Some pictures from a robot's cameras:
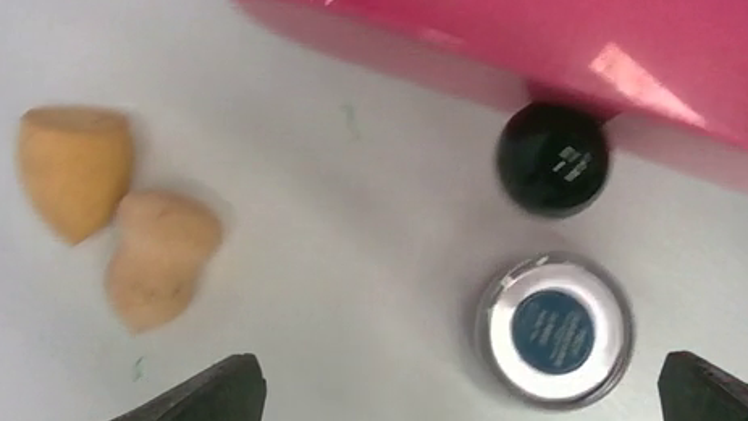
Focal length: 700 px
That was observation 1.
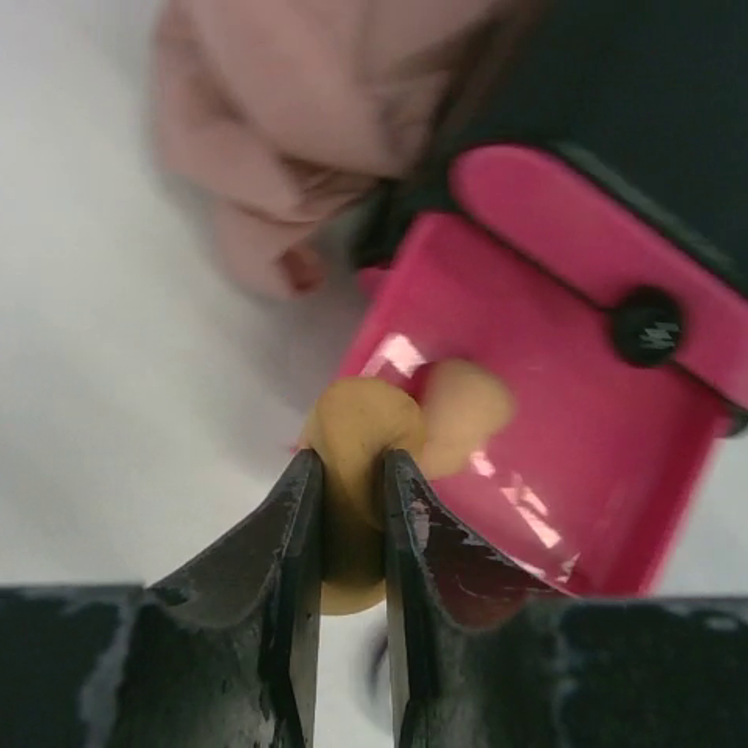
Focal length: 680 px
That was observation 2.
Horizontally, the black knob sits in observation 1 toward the right.
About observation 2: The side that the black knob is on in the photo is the right.
